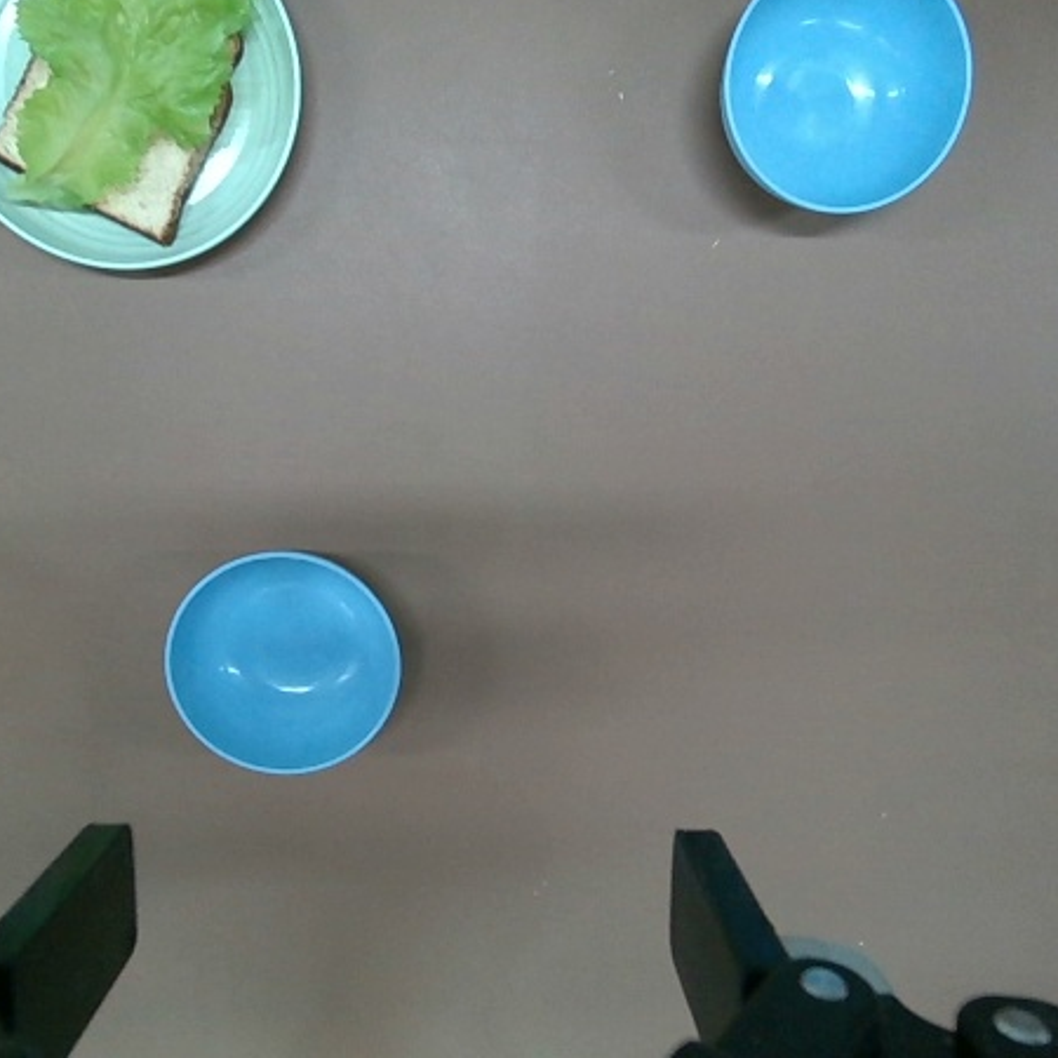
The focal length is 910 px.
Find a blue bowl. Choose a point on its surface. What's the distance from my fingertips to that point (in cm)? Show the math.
Where the fingertips would meet: at (408, 848), depth ≈ 16.4 cm
Blue bowl: at (847, 64), depth ≈ 51.3 cm
Forward = object depth - fingertip depth = 51.3 - 16.4 = 34.9 cm
Right of the fingertips ≈ 22.7 cm
Down from the fingertips ≈ -31.1 cm
Distance = √(forward² + right² + down²) = √(34.9² + 22.7² + (-31.1)²) = 52.0 cm
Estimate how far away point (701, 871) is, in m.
0.13
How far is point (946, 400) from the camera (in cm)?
55.9
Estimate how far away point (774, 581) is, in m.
0.58
